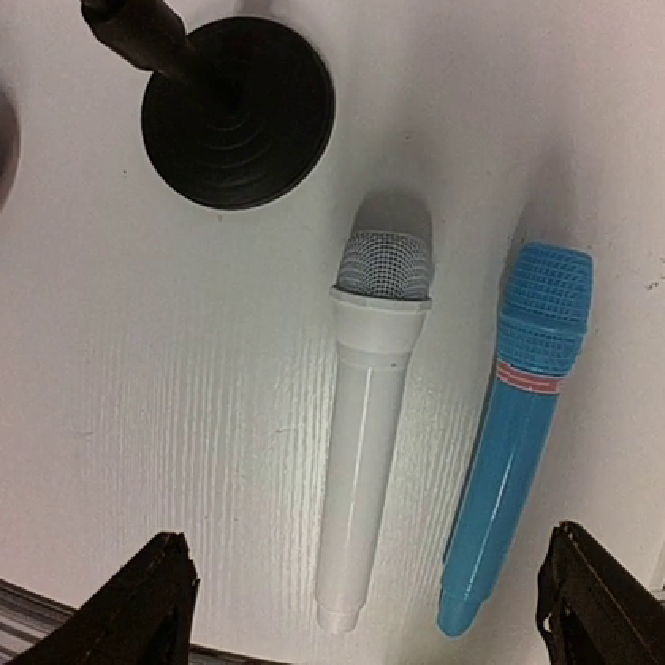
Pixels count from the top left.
State the lateral offset of the blue microphone seen at x=547, y=301 with respect to the gripper tips. Measure in inches. Digits only. Positive means left.
-3.4

Please estimate how far the blue microphone seen at x=547, y=301 lies ahead of the gripper tips along its pointing axis. Measure in inches. Digits only.
6.2

